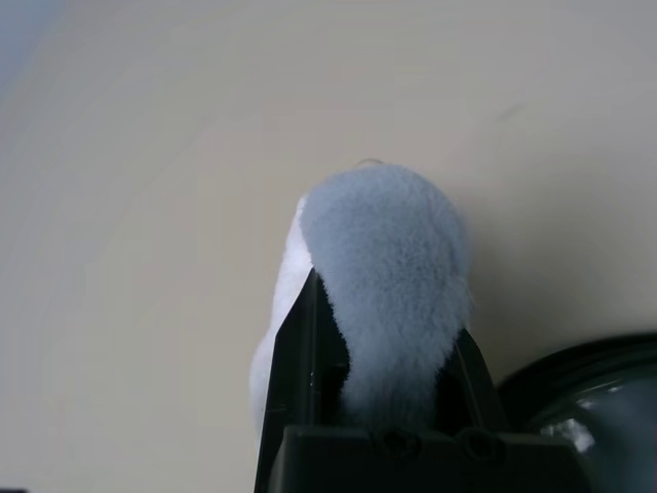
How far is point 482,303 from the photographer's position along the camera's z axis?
6.30 inches

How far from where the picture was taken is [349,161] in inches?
8.56

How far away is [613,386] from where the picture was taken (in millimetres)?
128

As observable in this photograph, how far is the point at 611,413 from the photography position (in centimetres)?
12.6

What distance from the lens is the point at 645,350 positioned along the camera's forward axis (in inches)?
4.99
